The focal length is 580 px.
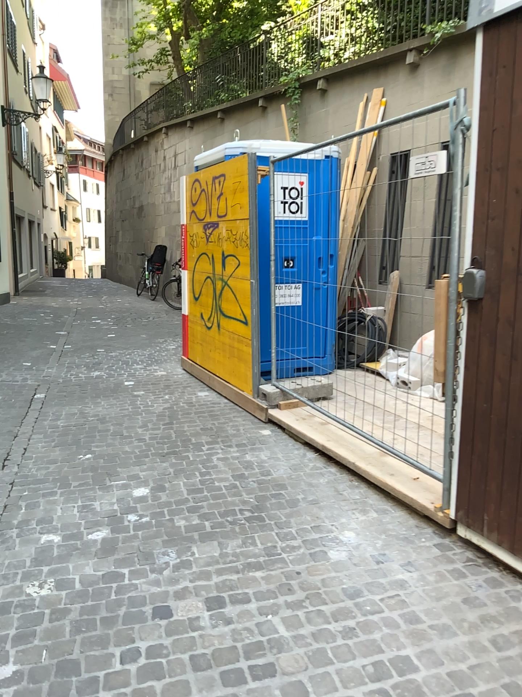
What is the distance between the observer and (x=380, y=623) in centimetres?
222

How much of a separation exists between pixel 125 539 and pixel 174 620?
71 centimetres

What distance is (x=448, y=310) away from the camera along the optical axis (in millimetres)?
2701

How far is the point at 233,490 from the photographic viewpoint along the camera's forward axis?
3.44m

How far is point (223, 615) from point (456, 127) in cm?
228

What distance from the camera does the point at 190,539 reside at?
2.88 metres

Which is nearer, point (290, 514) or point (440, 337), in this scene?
point (440, 337)

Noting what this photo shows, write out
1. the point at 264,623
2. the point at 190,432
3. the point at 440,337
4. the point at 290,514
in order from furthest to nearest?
the point at 190,432
the point at 290,514
the point at 440,337
the point at 264,623

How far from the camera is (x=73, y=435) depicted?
435cm

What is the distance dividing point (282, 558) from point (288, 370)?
7.76 feet

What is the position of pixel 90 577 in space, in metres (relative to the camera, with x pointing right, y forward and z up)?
(-0.76, 2.56, -1.02)

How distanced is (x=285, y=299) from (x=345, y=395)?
3.12 feet

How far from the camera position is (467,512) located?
2.71 meters

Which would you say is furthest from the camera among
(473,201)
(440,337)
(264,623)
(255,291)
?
(255,291)

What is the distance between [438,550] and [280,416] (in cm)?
189

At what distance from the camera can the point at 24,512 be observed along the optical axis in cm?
318

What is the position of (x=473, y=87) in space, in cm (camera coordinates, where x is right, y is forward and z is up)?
(90, 246, 110)

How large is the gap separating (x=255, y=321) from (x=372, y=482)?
1.84 metres

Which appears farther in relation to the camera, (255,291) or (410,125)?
(255,291)

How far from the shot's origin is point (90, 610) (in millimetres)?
2334

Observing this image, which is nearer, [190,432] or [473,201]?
[473,201]

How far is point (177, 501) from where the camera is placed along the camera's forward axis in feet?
10.8

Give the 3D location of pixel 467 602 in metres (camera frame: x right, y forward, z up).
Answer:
(0.84, 2.36, -1.04)
